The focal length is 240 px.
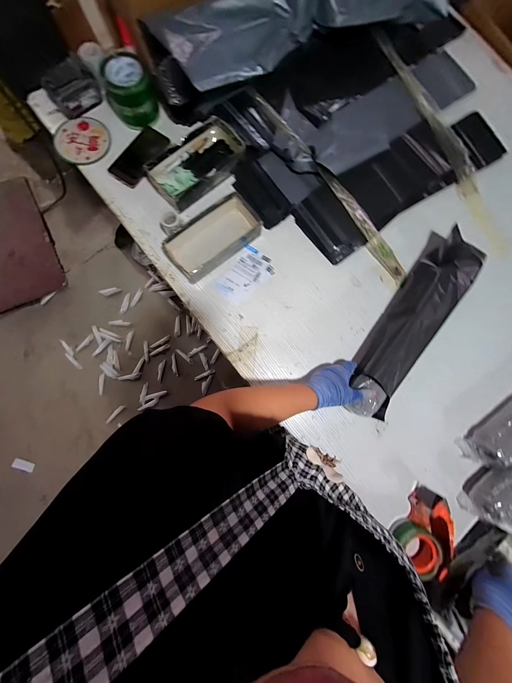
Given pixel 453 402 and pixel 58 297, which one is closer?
pixel 453 402

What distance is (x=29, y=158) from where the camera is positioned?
1302 millimetres

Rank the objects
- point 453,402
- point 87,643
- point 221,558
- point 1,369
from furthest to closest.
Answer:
1. point 1,369
2. point 453,402
3. point 221,558
4. point 87,643

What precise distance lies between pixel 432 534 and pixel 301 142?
940mm

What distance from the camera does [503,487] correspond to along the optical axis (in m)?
0.500

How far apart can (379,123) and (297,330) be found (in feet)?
1.984

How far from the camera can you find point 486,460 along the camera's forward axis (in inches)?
20.70

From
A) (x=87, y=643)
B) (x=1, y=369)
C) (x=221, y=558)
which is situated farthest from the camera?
(x=1, y=369)

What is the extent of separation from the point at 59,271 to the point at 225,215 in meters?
1.290

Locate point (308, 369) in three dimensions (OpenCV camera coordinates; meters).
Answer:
(0.122, 0.067, 0.560)

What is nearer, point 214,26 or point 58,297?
point 214,26

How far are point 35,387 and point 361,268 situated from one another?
1681mm

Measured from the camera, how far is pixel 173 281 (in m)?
0.566

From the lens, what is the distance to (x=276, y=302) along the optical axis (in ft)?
1.892

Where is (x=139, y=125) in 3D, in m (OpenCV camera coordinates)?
(-0.291, -0.537, 0.594)

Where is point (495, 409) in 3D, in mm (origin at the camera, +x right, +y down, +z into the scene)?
(555, 157, 554)

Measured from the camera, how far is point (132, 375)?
1307 mm

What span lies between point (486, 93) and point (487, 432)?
0.913m

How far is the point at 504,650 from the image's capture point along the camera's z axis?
38.9 centimetres

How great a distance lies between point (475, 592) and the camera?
446 mm

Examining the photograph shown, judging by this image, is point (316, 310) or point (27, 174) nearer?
point (316, 310)

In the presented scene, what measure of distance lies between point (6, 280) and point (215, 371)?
1219 millimetres

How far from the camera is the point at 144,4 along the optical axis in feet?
1.965
